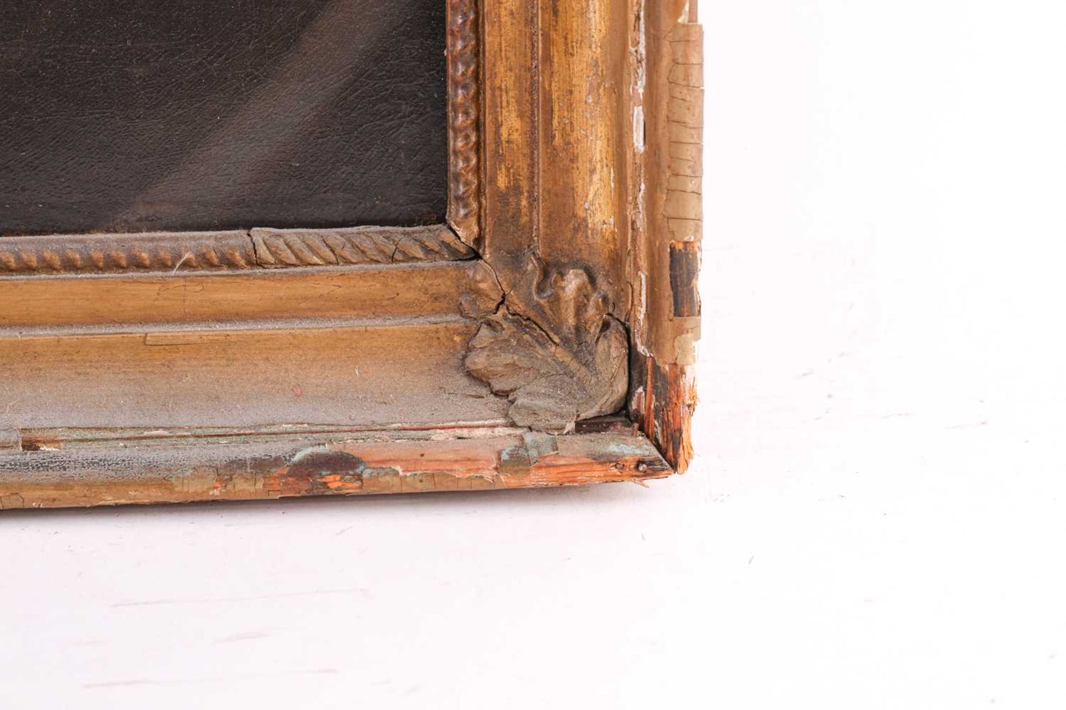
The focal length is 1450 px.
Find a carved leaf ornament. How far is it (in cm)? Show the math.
Position in the image: (553, 351)
Endpoints: (532, 257), (573, 428)
Apparent size = sqrt((573 - 532)**2 + (428 - 257)**2) = 176 px
Physical size ~ 6.0 cm
Depth = focal length * physical size / apparent size = 1450 * 6.0 / 176 = 49.4 cm
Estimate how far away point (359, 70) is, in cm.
49.3
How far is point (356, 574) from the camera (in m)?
0.432
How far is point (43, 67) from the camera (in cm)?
48.8
